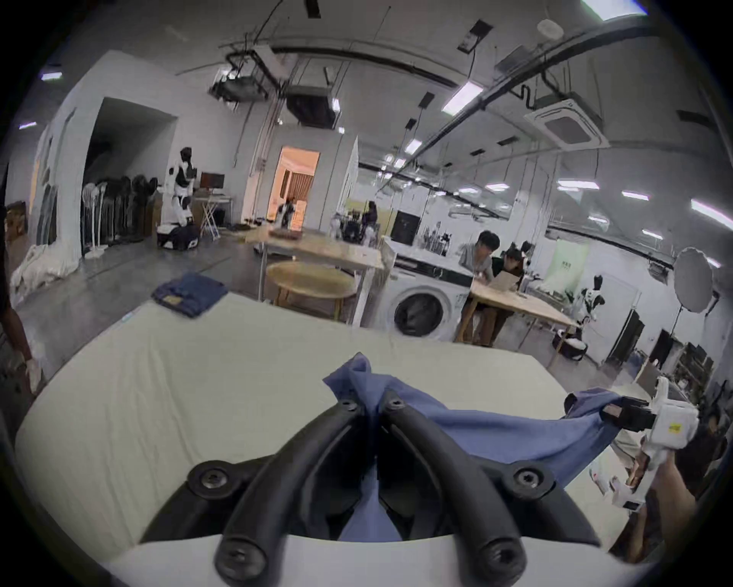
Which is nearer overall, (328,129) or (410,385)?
(410,385)

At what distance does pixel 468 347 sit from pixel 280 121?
22.423ft

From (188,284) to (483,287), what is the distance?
1.986 m

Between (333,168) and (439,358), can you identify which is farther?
(333,168)

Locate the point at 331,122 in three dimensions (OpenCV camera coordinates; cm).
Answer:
(-93.1, -449.2, 448.2)

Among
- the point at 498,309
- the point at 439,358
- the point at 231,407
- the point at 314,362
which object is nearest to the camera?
the point at 231,407

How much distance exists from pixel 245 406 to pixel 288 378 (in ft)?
0.492

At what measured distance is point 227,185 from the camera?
14.495 feet

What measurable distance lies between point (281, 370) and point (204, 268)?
2566 millimetres

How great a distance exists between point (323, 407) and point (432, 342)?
64.1 centimetres

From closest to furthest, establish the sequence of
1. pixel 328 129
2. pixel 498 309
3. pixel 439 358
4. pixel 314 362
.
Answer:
1. pixel 314 362
2. pixel 439 358
3. pixel 498 309
4. pixel 328 129

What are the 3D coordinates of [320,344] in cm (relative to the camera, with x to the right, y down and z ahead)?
(-16.3, 17.7, 73.4)

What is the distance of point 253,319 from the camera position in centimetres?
74.0

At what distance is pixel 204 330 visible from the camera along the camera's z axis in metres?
0.573

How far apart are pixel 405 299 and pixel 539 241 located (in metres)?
6.656

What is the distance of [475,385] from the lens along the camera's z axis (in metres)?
0.722

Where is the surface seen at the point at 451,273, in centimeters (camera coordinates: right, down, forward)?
(55.2, -13.2, 134.3)

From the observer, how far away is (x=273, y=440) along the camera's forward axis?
1.173ft

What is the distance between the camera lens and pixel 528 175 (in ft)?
15.802

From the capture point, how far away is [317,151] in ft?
16.515

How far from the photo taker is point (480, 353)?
97.5 centimetres

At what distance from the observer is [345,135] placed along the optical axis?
4.936 m
